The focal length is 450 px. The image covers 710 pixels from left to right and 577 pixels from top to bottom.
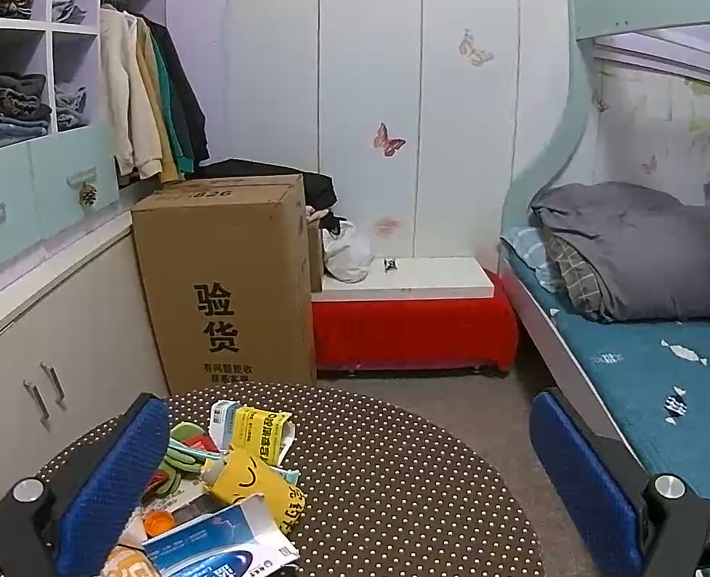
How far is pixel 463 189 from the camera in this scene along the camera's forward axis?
175.0cm

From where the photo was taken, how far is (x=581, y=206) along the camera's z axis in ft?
4.90

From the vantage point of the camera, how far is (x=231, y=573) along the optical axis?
306mm

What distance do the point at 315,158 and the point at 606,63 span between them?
1290mm

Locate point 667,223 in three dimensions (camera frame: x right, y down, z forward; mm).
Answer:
(1080, -212, 1260)

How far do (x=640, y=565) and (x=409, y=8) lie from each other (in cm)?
178.6

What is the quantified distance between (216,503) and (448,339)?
4.407ft

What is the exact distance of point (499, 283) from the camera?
176.4cm

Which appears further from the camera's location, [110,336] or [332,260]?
[332,260]

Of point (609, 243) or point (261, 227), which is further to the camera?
point (609, 243)

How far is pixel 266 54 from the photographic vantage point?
1.53m

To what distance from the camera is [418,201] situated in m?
1.78

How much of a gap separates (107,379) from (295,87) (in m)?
1.23

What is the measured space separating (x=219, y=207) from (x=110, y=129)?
448 mm

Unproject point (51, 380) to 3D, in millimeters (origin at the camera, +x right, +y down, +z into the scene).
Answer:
(-632, 200, 767)

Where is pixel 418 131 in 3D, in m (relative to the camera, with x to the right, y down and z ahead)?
(0.247, -0.608, 1.657)

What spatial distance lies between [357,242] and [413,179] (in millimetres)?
350

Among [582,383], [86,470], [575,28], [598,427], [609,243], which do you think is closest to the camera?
[86,470]

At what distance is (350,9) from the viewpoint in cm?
145.4

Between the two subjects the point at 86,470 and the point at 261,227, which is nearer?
the point at 86,470

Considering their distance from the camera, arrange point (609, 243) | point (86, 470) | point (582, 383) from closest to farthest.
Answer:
point (86, 470), point (582, 383), point (609, 243)

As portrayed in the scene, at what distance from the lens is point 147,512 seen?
347 millimetres

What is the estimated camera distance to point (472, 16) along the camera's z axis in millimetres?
1447
